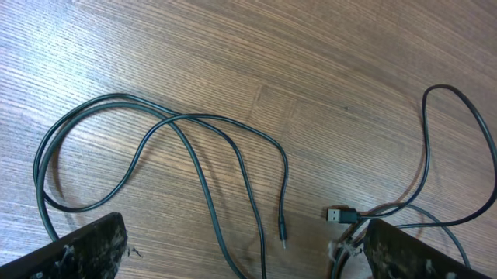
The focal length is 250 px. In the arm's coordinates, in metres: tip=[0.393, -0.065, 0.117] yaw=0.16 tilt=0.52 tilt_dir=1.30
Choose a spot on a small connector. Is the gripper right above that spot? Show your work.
Small connector: pixel (345, 215)
Going straight down, the gripper lands at: (213, 180)
Gap right in the picture ≈ 0.129 m
Gap up in the picture ≈ -0.037 m
Picture right, in the arm's axes = (cos(yaw), sin(yaw)) = (cos(0.16), sin(0.16)) = (0.987, 0.159)
Picture up, in the arm's axes = (-sin(yaw), cos(yaw)) = (-0.159, 0.987)
Move = gap right × picture right + gap up × picture up = 0.129 × (0.987, 0.159) + (-0.037) × (-0.159, 0.987) = (0.133, -0.016) m
Target = tip + move = (0.393, -0.065) + (0.133, -0.016) = (0.526, -0.081) m
Length of the move = √(0.133² + (-0.016)²) = 0.134 m
Lined up (within 0.02 m)? 0.134 ≥ 0.02, so no
